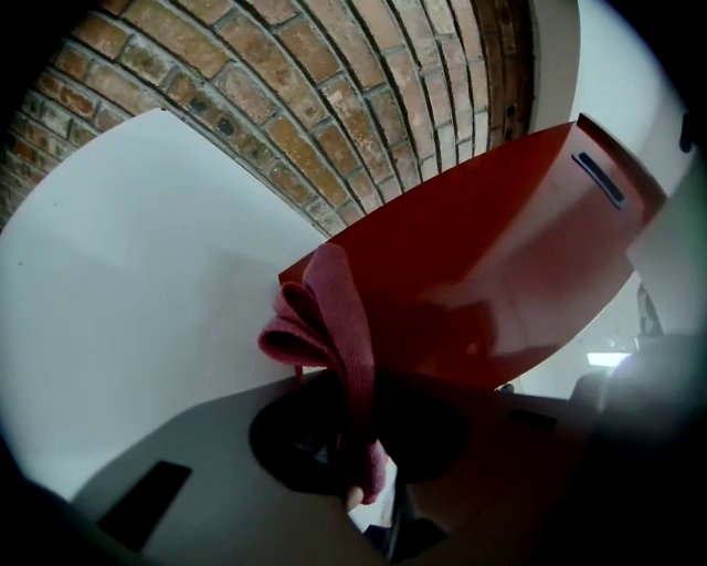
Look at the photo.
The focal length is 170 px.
Euclidean distance the pink cloth at (x=329, y=320) to the point at (x=367, y=178):
36.0 centimeters
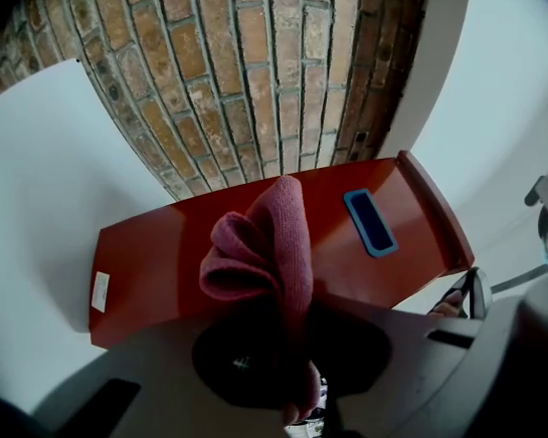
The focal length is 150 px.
Euclidean distance the blue inset handle at (x=370, y=222) to the point at (x=329, y=183):
6.5 centimeters
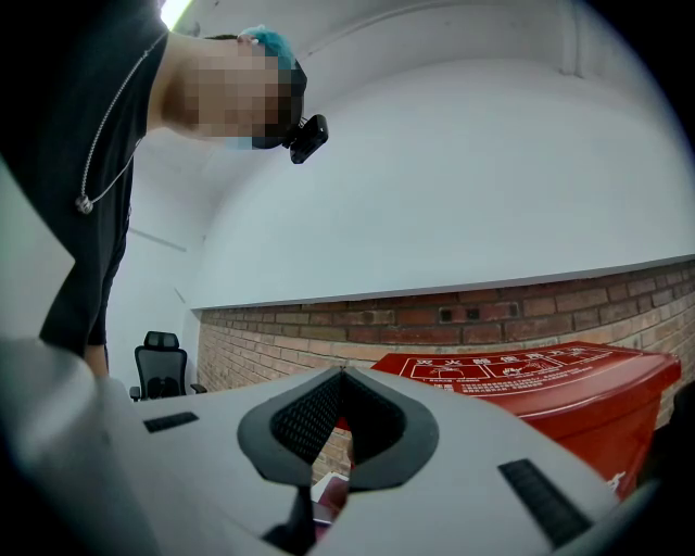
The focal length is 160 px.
Euclidean distance the point at (x=481, y=335) to the point at (x=225, y=326):
158.3 centimeters
